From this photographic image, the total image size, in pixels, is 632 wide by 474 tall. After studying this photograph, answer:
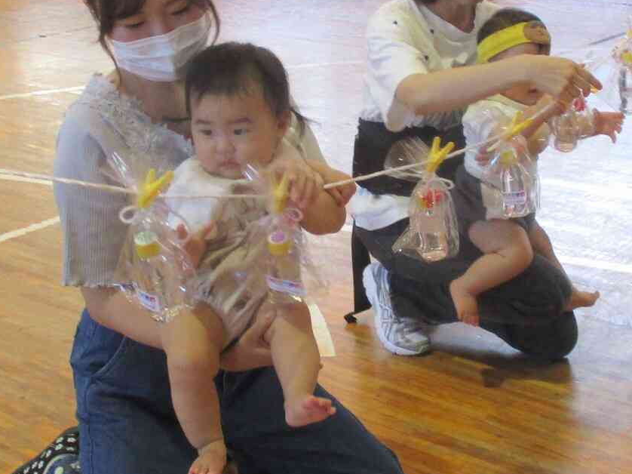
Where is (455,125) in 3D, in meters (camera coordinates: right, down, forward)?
(0.31, -0.25, 2.62)

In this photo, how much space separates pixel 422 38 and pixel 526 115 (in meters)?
0.30

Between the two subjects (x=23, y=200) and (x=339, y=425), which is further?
(x=23, y=200)

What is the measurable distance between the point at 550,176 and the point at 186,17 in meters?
2.44

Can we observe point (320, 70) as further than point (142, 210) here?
Yes

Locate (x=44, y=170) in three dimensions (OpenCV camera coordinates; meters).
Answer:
(-1.02, -0.25, 4.45)

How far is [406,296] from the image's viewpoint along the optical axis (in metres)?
2.91

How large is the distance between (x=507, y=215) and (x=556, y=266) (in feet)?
0.99

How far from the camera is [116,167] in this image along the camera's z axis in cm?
204

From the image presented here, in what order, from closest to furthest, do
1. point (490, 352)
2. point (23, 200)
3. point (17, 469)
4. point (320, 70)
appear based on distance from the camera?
point (17, 469)
point (490, 352)
point (23, 200)
point (320, 70)

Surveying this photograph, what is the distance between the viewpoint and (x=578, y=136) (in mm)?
2565

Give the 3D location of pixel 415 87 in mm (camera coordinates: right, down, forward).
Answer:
(202, -301, 2364)

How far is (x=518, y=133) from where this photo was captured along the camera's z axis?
2364 millimetres

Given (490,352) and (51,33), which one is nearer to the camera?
(490,352)

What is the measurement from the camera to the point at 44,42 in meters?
6.84

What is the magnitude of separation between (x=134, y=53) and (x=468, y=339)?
1.34 m

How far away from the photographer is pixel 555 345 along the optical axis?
281 cm

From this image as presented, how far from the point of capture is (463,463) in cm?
244

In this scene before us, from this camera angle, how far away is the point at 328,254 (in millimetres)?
3633

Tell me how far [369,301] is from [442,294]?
308mm

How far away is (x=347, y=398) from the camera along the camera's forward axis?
273cm

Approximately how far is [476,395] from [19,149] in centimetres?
263

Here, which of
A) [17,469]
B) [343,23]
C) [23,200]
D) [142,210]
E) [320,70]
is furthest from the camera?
[343,23]
